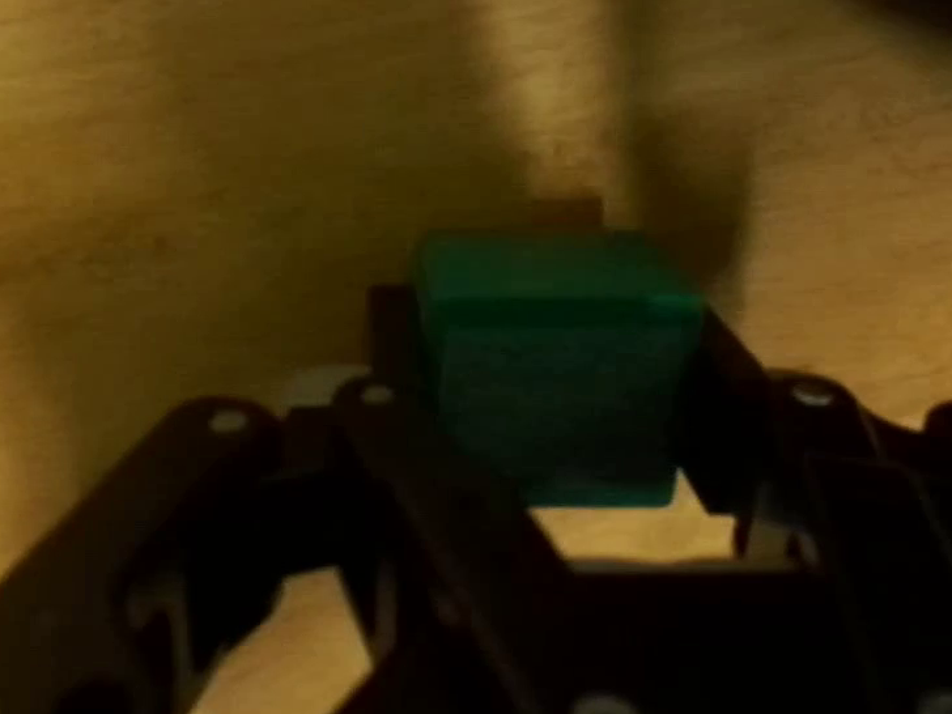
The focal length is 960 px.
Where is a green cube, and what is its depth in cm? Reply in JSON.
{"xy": [561, 281], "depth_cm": 15.0}
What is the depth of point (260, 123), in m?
0.171
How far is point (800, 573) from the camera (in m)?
0.094
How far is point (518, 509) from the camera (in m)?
0.095
